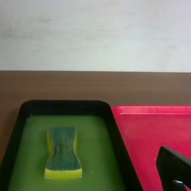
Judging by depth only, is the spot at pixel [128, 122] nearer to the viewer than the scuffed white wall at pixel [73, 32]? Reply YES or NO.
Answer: YES
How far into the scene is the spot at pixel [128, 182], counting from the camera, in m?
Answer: It's about 0.261 meters away.
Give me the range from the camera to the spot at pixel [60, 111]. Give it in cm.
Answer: Somewhere near 38.4 centimeters.
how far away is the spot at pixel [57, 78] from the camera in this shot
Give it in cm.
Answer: Depth: 56.0 centimeters.
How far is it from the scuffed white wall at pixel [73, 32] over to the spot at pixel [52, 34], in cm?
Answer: Somewhere around 6.8 centimeters.
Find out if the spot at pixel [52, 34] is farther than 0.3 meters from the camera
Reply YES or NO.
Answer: YES
